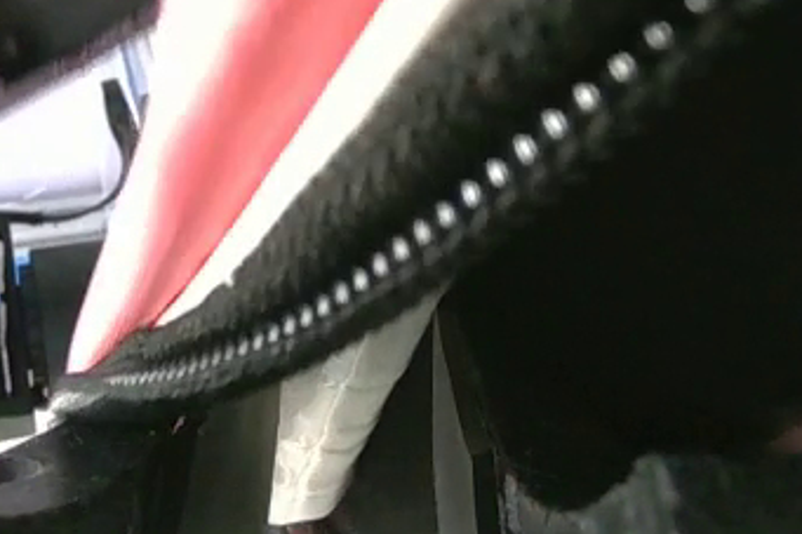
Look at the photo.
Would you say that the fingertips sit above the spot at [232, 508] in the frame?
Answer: yes
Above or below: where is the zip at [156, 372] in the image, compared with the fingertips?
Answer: below
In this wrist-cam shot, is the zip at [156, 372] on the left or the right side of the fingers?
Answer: left
